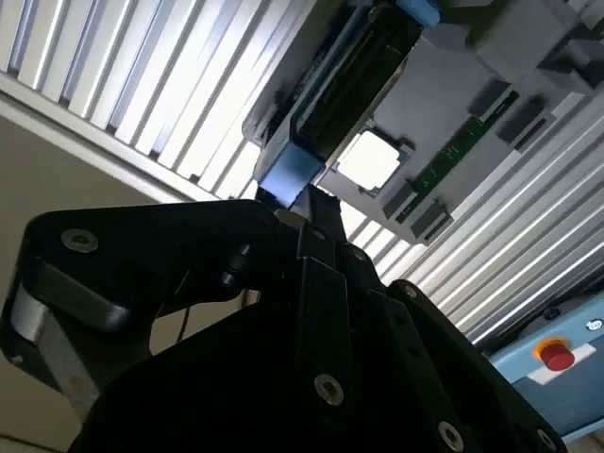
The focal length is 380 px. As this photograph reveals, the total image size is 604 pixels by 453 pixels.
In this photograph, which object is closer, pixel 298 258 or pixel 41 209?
pixel 298 258

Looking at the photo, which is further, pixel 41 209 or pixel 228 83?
pixel 41 209

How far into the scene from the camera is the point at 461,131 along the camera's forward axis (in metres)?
0.306

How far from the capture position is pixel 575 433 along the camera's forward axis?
19.15 inches

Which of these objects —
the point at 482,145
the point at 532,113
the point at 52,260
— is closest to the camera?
the point at 52,260

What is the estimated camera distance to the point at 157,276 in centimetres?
7.7

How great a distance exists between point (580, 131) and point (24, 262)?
1.287 feet

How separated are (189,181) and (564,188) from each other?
1.142 feet

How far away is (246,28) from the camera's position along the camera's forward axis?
279 millimetres

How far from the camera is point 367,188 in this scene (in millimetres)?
323

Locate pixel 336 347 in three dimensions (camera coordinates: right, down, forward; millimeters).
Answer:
(7, 25, 76)

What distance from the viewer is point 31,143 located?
1.075 ft

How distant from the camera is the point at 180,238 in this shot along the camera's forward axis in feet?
0.296

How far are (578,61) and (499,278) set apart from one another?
22.1 centimetres

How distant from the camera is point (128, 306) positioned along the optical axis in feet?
0.223

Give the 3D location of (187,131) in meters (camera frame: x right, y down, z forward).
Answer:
(-0.097, -0.080, 0.320)

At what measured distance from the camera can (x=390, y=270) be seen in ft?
1.294

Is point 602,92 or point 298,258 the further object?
point 602,92

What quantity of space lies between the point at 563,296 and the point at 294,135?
1.323 ft

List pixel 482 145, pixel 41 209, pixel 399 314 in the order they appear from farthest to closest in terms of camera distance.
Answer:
pixel 41 209, pixel 482 145, pixel 399 314

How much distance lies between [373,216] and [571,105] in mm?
186

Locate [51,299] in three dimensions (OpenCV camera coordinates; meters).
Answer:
(-0.046, 0.014, 0.068)

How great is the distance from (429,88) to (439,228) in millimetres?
121
